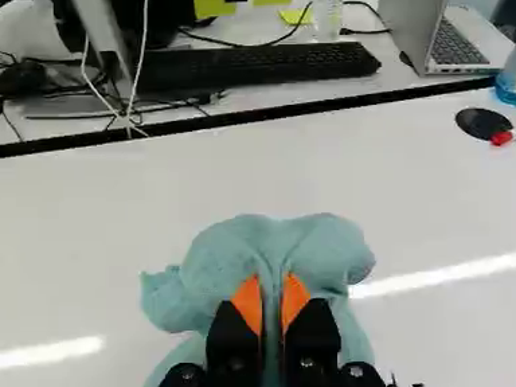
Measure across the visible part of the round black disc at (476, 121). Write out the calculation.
Physical size ≈ 7.0 cm
Edges: (457, 113), (499, 131)
Size in the image = √((499 − 457)² + (131 − 113)²) = 46 px
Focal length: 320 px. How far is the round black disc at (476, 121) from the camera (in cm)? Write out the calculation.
Distance = focal length × physical size / size in the image = 320 × 7.0 / 46 = 48.7 cm
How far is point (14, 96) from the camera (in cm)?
54.2
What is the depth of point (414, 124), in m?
0.523
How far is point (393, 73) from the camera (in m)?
0.613
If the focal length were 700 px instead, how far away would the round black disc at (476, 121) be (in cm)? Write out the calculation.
Distance = focal length × physical size / size in the image = 700 × 7.0 / 46 = 106.5 cm
